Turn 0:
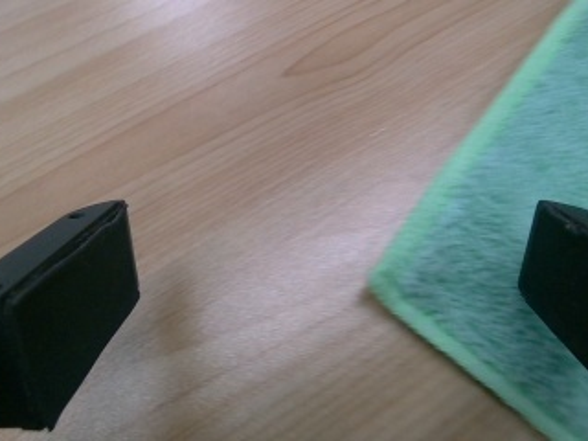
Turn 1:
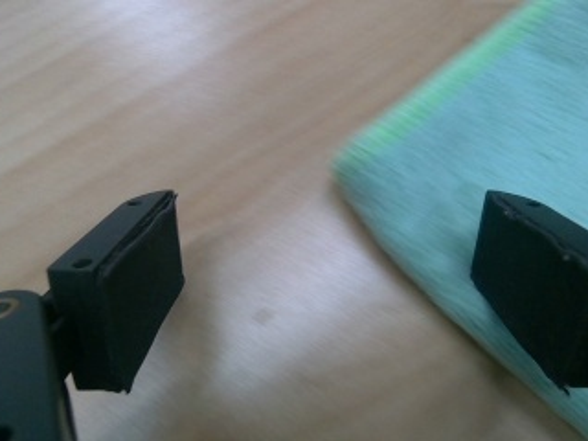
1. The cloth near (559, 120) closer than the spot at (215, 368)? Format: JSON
{"estimate": false}
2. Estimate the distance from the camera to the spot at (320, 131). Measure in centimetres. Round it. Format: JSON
{"estimate_cm": 13}
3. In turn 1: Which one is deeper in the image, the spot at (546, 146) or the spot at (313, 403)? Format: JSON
{"estimate": "spot at (546, 146)"}
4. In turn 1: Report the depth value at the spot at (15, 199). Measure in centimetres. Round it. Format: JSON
{"estimate_cm": 12}
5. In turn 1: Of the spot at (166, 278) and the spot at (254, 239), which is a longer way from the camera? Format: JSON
{"estimate": "spot at (254, 239)"}
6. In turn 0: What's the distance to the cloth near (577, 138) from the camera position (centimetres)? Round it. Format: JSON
{"estimate_cm": 12}
